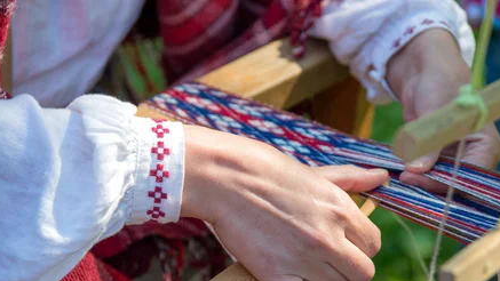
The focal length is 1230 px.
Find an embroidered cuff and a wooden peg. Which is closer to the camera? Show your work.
Embroidered cuff: pixel (157, 170), depth ≈ 83.6 cm
Wooden peg: pixel (467, 119), depth ≈ 69.1 cm
Depths: 69.1 < 83.6
Closer to the camera: wooden peg
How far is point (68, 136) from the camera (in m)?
0.81
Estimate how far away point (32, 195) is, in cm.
80.1
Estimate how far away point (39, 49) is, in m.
1.07
